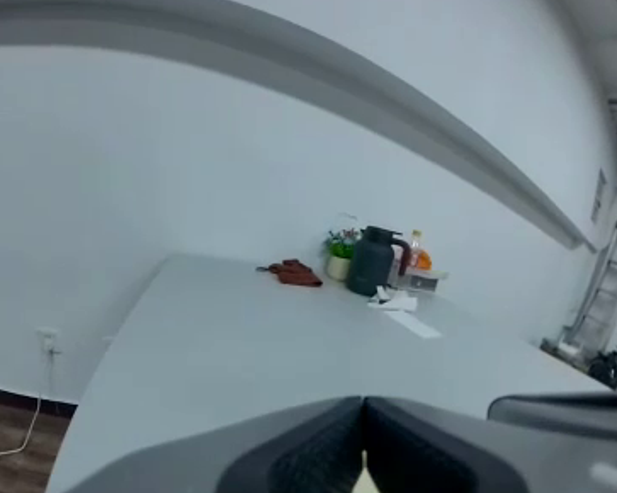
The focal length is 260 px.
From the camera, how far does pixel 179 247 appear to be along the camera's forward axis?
0.756 meters

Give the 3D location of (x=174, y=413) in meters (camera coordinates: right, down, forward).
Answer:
(-0.139, 0.160, 0.215)

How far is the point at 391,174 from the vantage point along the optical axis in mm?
934

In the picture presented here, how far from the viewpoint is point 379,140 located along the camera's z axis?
2.923ft

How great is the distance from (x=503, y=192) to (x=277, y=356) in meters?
1.477

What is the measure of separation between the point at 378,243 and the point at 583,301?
324.8 cm

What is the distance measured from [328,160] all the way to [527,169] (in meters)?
1.083

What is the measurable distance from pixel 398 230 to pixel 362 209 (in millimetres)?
191

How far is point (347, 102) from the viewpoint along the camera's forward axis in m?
0.825

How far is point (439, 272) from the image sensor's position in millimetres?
935

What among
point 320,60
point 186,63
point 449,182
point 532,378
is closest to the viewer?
point 532,378

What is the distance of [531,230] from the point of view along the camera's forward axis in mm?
1358

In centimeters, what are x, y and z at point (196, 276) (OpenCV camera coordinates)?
(-27.0, 6.8, 60.2)

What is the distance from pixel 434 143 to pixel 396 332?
84.6 centimetres

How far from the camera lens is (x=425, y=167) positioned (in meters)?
0.976

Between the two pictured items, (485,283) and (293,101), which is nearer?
(293,101)

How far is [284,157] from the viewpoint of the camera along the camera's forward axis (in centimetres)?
80.2

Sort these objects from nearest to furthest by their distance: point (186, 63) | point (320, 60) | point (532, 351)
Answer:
point (532, 351) → point (186, 63) → point (320, 60)

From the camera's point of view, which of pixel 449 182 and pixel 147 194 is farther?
pixel 449 182

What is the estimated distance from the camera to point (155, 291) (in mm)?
476

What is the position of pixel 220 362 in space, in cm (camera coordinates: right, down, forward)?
(-11.9, 14.9, 31.4)

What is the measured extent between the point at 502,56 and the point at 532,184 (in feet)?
2.292
